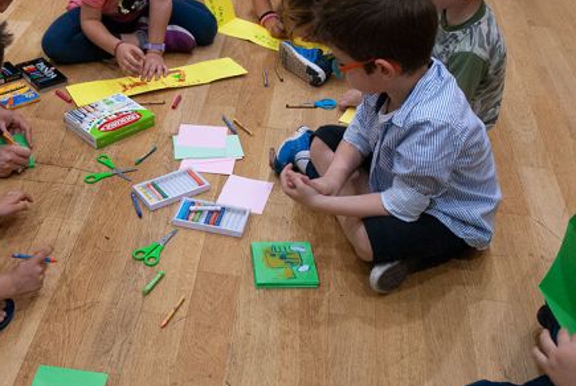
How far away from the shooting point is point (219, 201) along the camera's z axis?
1864mm

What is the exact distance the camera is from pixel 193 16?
8.11 ft

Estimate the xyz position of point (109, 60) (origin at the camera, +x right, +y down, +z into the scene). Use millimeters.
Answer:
(-573, -427, 2393)

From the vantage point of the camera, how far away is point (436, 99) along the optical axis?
5.17 feet

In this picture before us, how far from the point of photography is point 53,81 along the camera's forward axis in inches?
88.1

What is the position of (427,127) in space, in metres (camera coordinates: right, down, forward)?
(0.27, -0.13, 1.55)

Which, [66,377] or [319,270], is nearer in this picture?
[66,377]

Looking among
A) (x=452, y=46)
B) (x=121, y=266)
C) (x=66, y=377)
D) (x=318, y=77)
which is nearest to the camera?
(x=66, y=377)

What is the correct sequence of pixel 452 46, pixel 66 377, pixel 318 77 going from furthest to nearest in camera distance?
pixel 318 77 → pixel 452 46 → pixel 66 377

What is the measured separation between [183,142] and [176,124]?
102mm

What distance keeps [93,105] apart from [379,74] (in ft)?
2.93

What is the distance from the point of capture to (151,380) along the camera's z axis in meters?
1.43

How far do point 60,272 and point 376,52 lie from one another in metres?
0.82

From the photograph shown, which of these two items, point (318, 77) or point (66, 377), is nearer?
point (66, 377)

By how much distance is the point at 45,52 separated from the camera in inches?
92.9

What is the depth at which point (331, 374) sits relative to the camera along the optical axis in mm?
1496

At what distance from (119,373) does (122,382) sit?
0.08 ft

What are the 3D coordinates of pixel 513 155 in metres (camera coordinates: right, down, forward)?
(0.61, -0.10, 2.16)

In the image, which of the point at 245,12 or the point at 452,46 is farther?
the point at 245,12

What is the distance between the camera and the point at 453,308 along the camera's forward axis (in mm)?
1683

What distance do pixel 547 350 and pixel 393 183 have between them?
521mm

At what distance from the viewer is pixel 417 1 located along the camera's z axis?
5.01ft

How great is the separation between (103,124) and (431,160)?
35.5 inches
